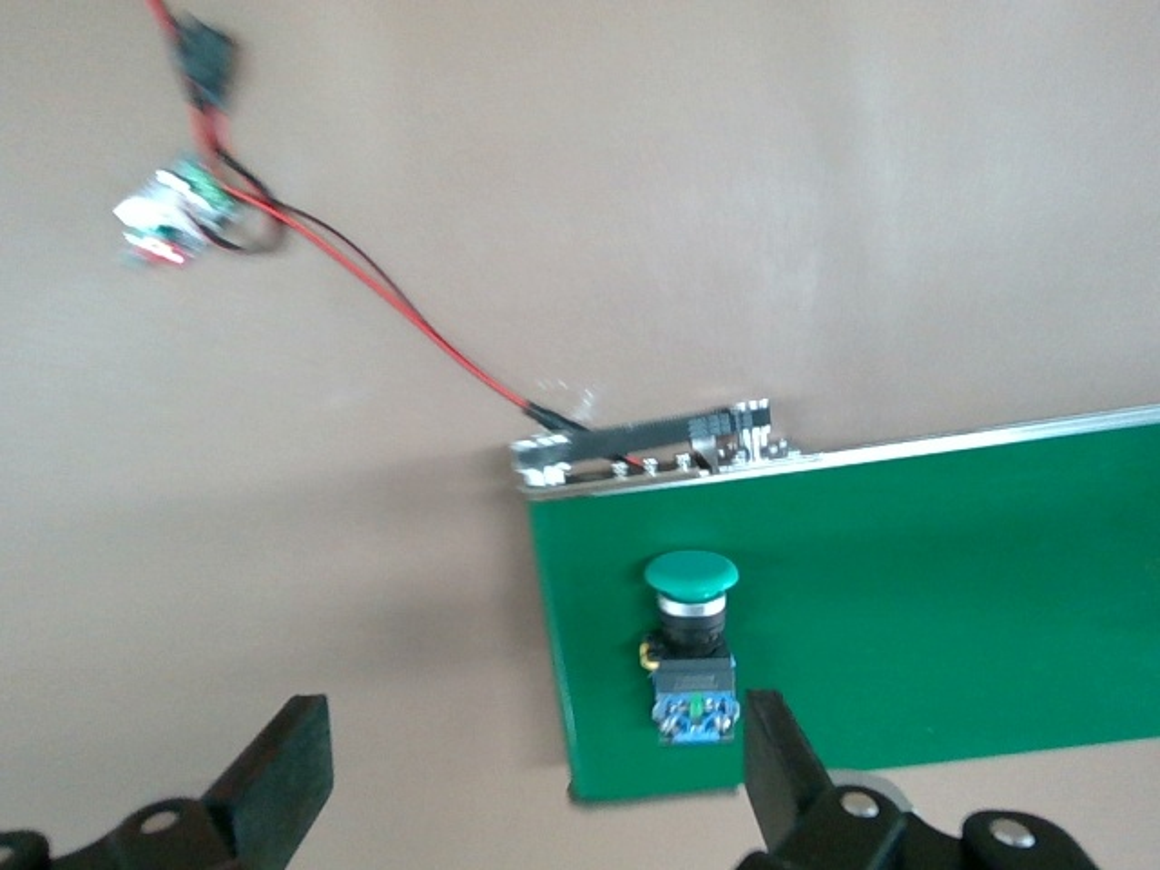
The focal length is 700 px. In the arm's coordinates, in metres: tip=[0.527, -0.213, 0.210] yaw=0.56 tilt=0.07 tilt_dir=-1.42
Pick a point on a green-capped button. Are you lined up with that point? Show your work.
Green-capped button: pixel (686, 575)
Where the gripper would land: (572, 529)
Gap right in the picture ≈ 0.050 m
Gap up in the picture ≈ -0.018 m
Picture right, in the arm's axes = (cos(yaw), sin(yaw)) = (cos(0.56), sin(0.56)) = (0.847, 0.531)
Picture up, in the arm's axes = (-sin(yaw), cos(yaw)) = (-0.531, 0.847)
Move = gap right × picture right + gap up × picture up = 0.050 × (0.847, 0.531) + (-0.018) × (-0.531, 0.847) = (0.052, 0.011) m
Goal = tip + move = (0.527, -0.213) + (0.052, 0.011) = (0.579, -0.202) m
Distance to move = √(0.052² + 0.011²) = 0.053 m
Lined up (within 0.02 m)? 0.053 ≥ 0.02, so no
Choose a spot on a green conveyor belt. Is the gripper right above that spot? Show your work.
Green conveyor belt: pixel (945, 606)
Where the gripper would land: (572, 529)
Gap right in the picture ≈ 0.167 m
Gap up in the picture ≈ -0.036 m
Picture right, in the arm's axes = (cos(yaw), sin(yaw)) = (cos(0.56), sin(0.56)) = (0.847, 0.531)
Picture up, in the arm's axes = (-sin(yaw), cos(yaw)) = (-0.531, 0.847)
Move = gap right × picture right + gap up × picture up = 0.167 × (0.847, 0.531) + (-0.036) × (-0.531, 0.847) = (0.161, 0.058) m
Goal = tip + move = (0.527, -0.213) + (0.161, 0.058) = (0.688, -0.155) m
Distance to move = √(0.161² + 0.058²) = 0.171 m
Lined up (within 0.02 m)? 0.171 ≥ 0.02, so no
